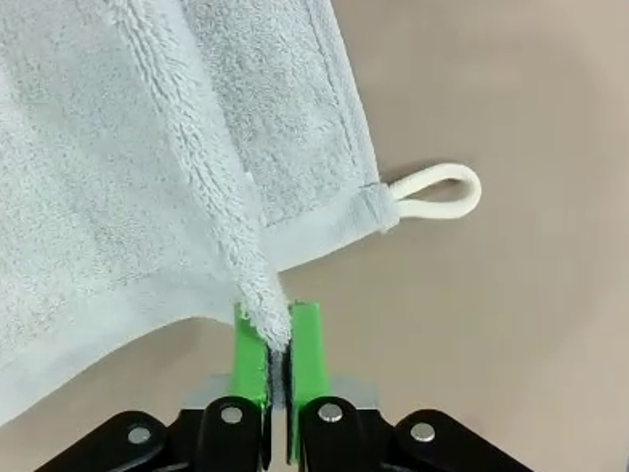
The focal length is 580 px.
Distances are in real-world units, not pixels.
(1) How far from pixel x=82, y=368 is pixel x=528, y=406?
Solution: Straight line: 221 millimetres.
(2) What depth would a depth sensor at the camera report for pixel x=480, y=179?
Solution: Around 214 millimetres.
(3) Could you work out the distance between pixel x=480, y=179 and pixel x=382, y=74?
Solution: roughly 60 millimetres
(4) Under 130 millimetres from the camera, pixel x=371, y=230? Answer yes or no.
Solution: no
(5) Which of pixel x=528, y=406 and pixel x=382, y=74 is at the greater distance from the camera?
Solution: Pixel x=528, y=406 is farther.
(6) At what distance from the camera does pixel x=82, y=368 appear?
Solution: About 184 millimetres.
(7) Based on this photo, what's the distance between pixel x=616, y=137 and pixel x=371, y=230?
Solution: 125 millimetres or so.
